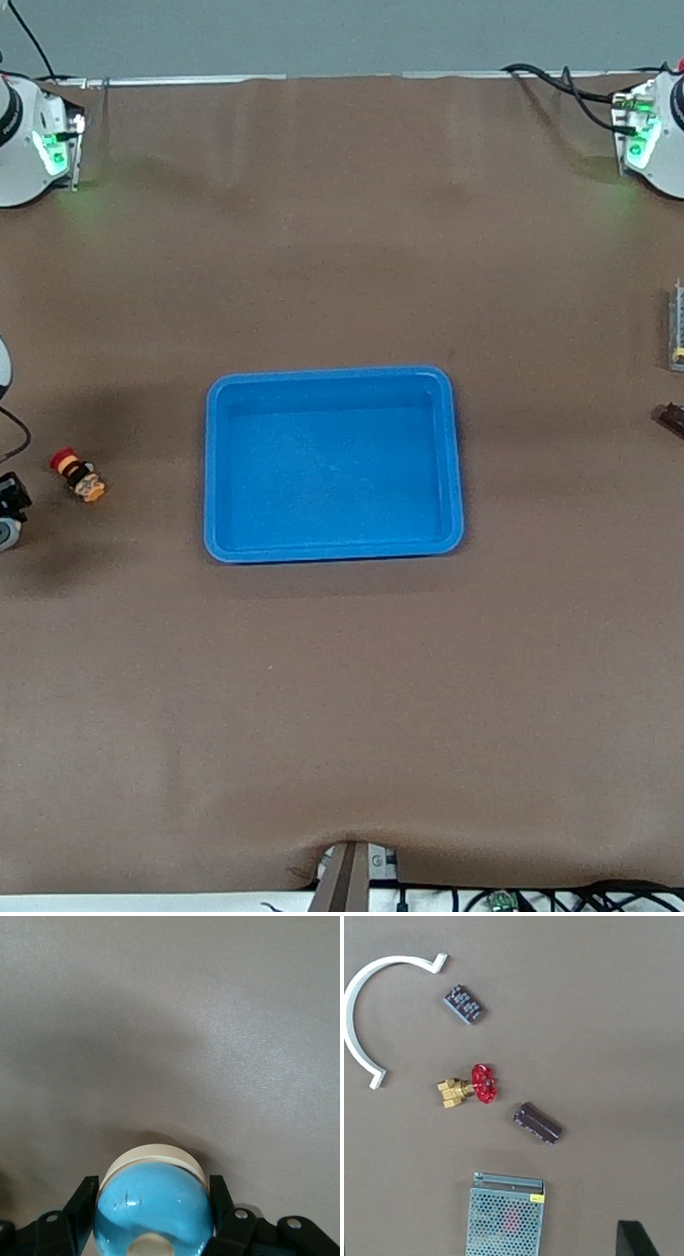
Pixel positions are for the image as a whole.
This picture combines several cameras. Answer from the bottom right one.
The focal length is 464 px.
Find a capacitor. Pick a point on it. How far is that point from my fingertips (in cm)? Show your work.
Where the fingertips would meet: pixel (479, 1246), depth ~ 16.4 cm
Capacitor: pixel (537, 1121), depth ~ 61.0 cm
Ahead = object depth - fingertip depth = 61.0 - 16.4 = 44.6 cm
Right of the fingertips ~ 4.9 cm
Down from the fingertips ~ 0.4 cm
Straight-line distance = sqrt(ahead**2 + right**2 + down**2) = sqrt(44.6**2 + 4.9**2 + 0.4**2) = 44.9 cm
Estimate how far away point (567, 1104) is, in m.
0.625
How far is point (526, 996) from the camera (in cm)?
60.5
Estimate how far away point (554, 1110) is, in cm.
62.8
